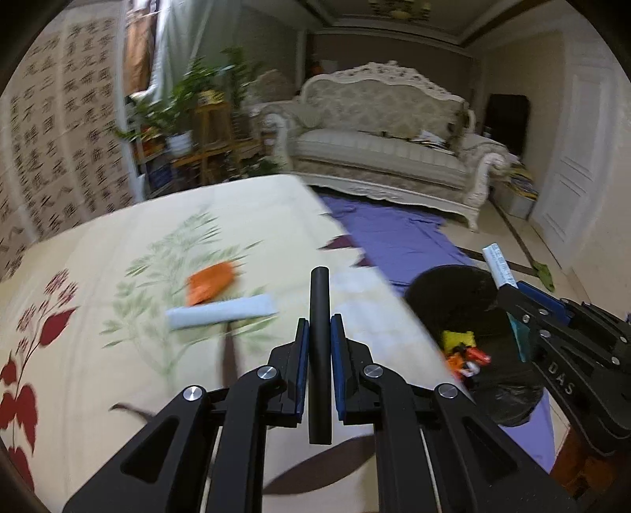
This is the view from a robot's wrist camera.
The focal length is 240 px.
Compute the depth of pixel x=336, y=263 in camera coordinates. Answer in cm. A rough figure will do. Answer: 26 centimeters
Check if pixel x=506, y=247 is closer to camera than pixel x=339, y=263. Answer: no
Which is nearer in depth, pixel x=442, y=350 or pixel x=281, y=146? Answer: pixel x=442, y=350
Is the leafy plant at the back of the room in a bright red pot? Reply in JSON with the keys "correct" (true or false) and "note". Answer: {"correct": false, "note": "The pot that can be seen is white or pale, not bright red."}
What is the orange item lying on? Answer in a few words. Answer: The table with the leaf-patterned cover
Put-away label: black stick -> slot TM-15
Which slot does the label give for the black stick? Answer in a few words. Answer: Slot TM-15
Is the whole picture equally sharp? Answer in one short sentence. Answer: No, the gripper in front is fairly sharp, but parts of the tabletop look blurry.
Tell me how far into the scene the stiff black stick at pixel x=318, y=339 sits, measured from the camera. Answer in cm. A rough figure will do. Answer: 11 centimeters
